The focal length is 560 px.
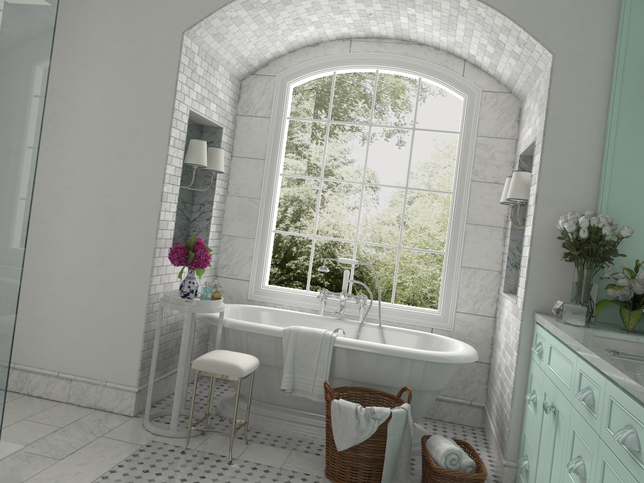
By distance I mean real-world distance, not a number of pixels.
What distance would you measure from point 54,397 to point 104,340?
579 mm

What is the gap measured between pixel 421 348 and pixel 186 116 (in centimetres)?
256

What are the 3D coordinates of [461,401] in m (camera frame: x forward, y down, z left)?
(4.65, 1.53, -1.16)

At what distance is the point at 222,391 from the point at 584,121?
348 cm

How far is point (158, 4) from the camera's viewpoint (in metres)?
4.02

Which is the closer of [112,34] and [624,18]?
[624,18]

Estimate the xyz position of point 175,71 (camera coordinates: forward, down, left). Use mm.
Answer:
(3975, -1046, 1048)

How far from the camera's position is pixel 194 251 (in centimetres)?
391

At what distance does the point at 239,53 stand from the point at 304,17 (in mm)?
624

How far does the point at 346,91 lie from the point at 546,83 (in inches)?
268

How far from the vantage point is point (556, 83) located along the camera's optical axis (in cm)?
347

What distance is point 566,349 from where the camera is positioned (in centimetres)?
260

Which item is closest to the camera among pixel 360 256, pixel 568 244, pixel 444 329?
pixel 568 244

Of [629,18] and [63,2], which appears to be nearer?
[629,18]

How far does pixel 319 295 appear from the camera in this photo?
4.66m

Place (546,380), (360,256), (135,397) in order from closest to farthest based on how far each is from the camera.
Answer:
(546,380), (135,397), (360,256)

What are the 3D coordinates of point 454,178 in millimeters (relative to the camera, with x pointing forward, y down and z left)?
(4754, -334, -1130)

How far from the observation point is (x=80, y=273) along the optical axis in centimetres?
405

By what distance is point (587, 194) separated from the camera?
3412 millimetres

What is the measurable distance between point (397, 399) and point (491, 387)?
122 cm

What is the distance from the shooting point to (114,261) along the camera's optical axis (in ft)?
13.1

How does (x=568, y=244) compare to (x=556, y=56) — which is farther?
(x=556, y=56)

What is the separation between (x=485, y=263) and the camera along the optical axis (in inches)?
184
